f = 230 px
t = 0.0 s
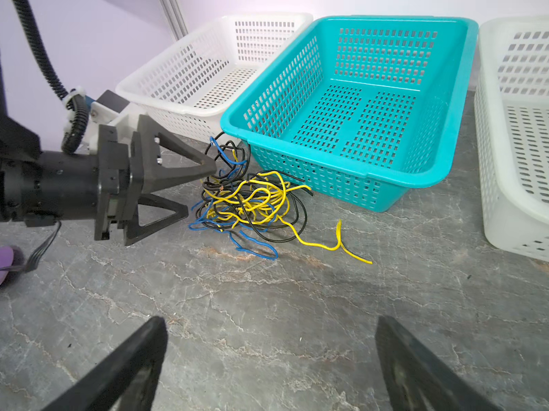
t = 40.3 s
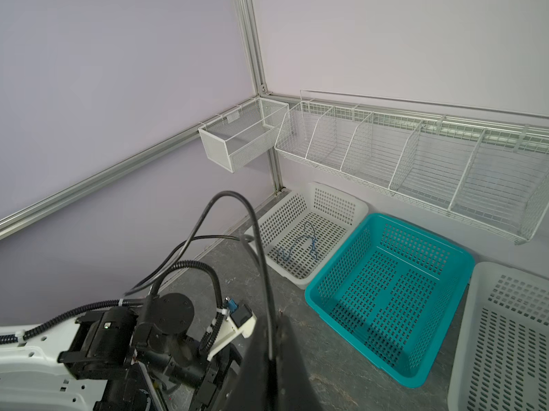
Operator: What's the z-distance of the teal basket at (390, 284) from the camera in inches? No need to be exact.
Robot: 26
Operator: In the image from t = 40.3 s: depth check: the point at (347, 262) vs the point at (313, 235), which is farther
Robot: point at (313, 235)
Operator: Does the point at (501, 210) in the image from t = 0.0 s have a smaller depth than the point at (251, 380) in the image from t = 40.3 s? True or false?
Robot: false
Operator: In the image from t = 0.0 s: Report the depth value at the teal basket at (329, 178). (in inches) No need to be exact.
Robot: 11
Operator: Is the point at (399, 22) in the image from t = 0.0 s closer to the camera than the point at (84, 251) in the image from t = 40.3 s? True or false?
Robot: true
